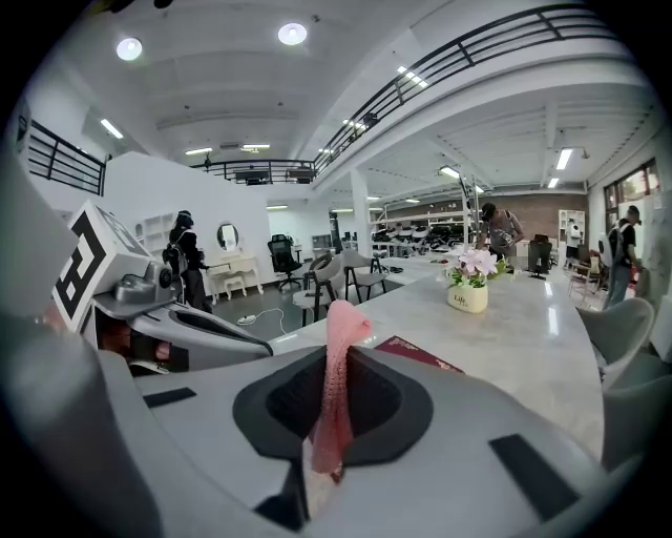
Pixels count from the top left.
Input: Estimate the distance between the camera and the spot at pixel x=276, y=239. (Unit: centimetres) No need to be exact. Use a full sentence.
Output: The spot at pixel x=276, y=239 sits 332 cm from the camera.
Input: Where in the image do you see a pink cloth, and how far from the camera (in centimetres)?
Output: x=336, y=390, 7 cm
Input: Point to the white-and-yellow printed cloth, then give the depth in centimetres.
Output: There isn't a white-and-yellow printed cloth in this view.
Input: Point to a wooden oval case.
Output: I'd need a view that shows the wooden oval case, and this one doesn't.
